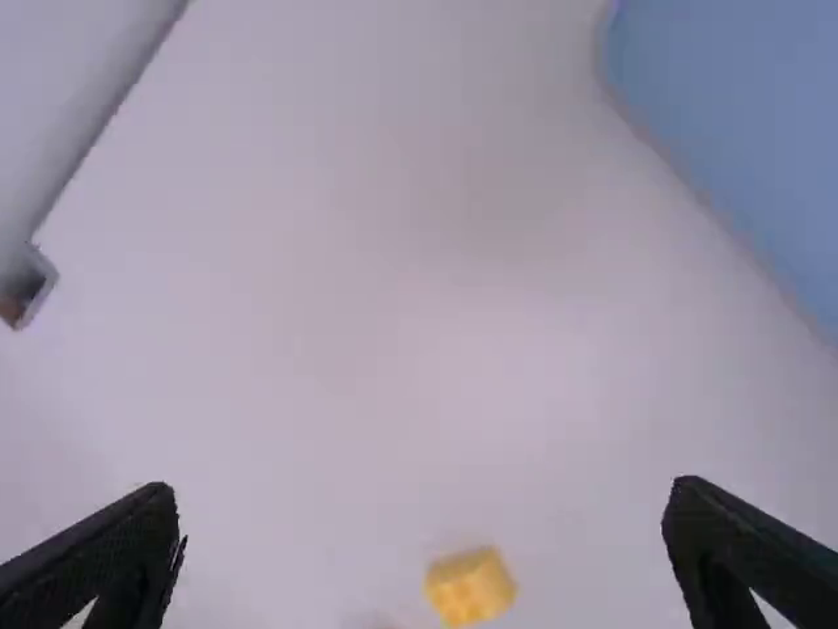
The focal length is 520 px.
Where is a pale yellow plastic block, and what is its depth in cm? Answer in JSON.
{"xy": [469, 586], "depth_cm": 31.1}
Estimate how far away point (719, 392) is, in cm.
26.7
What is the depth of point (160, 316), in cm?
33.5
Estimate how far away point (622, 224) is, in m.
0.258
